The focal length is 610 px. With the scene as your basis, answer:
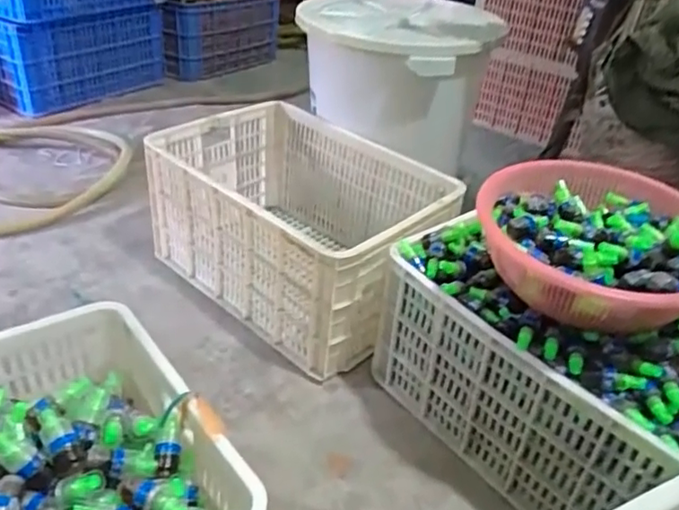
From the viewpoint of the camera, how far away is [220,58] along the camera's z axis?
2.60 meters

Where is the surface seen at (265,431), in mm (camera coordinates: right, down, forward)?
(-134, 320, 1116)

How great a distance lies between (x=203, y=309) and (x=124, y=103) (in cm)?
117.0

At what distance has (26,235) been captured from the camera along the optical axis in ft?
4.84

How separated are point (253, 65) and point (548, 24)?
1225 mm

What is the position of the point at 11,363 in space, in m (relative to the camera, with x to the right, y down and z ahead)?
(-0.441, 0.145, 0.826)

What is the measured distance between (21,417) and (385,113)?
3.549 feet

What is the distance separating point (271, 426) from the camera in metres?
1.12

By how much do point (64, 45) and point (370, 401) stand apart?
1.61 m

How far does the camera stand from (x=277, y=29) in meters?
2.77

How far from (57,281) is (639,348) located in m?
1.14

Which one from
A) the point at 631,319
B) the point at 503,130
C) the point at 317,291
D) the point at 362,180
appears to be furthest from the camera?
the point at 503,130

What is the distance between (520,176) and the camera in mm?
1025

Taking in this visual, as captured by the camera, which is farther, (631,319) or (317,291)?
(317,291)

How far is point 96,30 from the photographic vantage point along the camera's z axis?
6.657 ft

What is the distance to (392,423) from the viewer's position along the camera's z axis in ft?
3.77

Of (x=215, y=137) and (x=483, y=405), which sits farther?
(x=215, y=137)

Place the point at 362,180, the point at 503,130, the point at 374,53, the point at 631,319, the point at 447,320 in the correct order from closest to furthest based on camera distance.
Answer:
1. the point at 631,319
2. the point at 447,320
3. the point at 374,53
4. the point at 362,180
5. the point at 503,130

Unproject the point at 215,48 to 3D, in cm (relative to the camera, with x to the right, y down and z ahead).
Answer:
(-51.4, -85.9, 255.3)

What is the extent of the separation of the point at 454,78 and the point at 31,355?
39.18 inches

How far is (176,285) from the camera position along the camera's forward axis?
1400 mm

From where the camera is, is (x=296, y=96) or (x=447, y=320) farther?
(x=296, y=96)

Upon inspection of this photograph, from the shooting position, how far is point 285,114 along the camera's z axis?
1.61 meters
